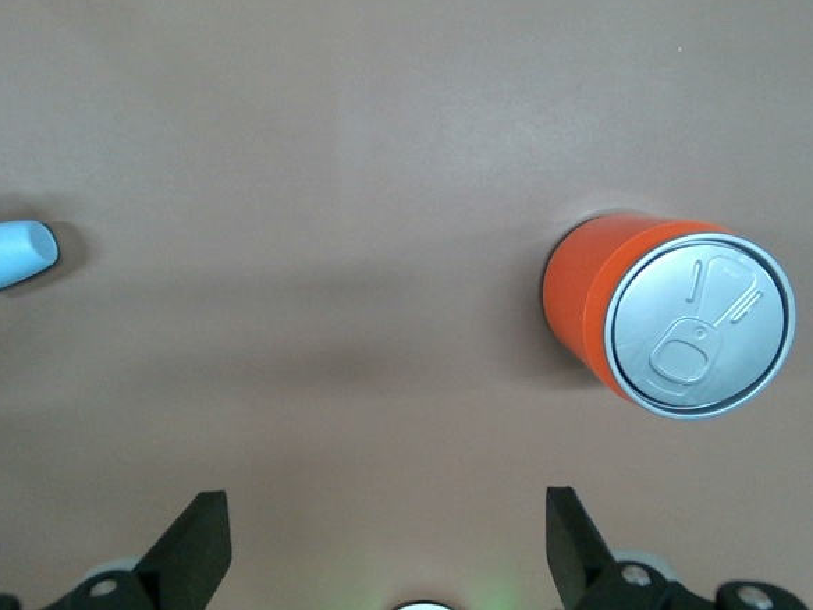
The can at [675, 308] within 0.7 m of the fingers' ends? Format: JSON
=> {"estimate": true}
